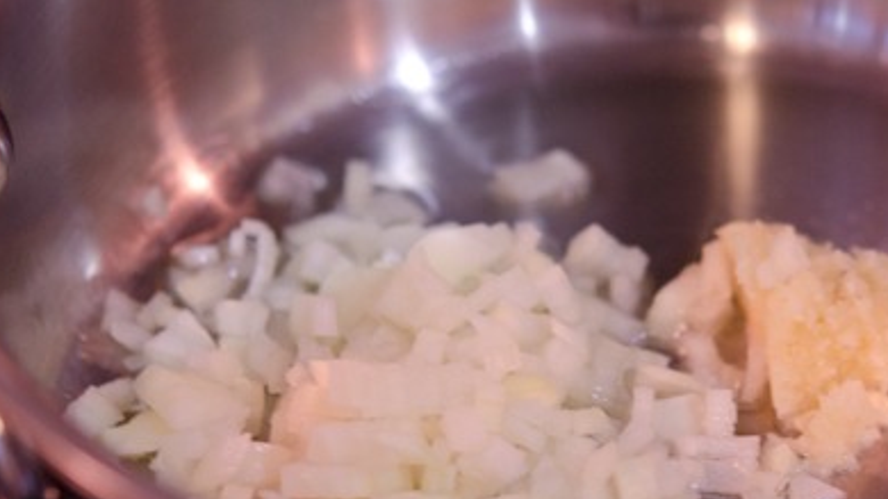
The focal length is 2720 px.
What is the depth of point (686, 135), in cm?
51.1
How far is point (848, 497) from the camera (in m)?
0.438
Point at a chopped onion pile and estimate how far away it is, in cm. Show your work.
Pixel: (465, 411)
Edge pixels: (110, 336), (841, 493)
Span in the image = √((841 − 110)² + (493 − 336)²) = 748 px
True span ≈ 12.0 cm
Distance from the camera = focal length × true span ÷ span in the image = 2720 × 12.0 ÷ 748 = 43.6 cm
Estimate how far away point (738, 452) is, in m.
0.437
